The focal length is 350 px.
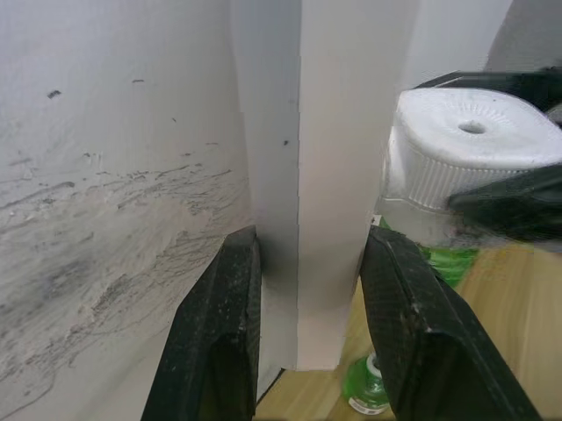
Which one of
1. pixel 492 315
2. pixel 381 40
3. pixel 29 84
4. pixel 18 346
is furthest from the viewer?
pixel 492 315

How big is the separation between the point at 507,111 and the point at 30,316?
18.1 centimetres

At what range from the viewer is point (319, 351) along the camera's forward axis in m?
0.115

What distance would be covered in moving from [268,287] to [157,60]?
8.2 cm

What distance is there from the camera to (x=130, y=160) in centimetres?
12.4

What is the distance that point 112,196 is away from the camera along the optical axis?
12.5 centimetres

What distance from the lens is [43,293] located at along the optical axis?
4.77 inches

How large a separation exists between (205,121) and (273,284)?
8.1 centimetres

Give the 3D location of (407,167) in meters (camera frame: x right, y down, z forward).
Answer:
(0.040, -0.012, 0.107)

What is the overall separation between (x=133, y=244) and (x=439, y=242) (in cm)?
11.8

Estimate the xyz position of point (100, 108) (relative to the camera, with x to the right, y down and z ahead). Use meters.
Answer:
(-0.054, -0.030, 0.107)

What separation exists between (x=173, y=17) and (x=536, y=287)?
19.76 inches

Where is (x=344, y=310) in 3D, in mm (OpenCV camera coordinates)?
(19, 31, 101)

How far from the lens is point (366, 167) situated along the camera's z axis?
71 millimetres

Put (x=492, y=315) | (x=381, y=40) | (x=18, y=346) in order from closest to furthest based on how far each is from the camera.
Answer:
1. (x=381, y=40)
2. (x=18, y=346)
3. (x=492, y=315)

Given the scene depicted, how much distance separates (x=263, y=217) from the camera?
0.082 meters

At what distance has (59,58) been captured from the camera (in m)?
0.091

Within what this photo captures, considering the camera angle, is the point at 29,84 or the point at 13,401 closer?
the point at 29,84

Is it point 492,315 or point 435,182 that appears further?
point 492,315

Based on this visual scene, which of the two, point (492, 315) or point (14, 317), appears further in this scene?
point (492, 315)

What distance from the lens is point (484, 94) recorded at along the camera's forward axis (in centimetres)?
12.8

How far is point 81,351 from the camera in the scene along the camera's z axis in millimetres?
152
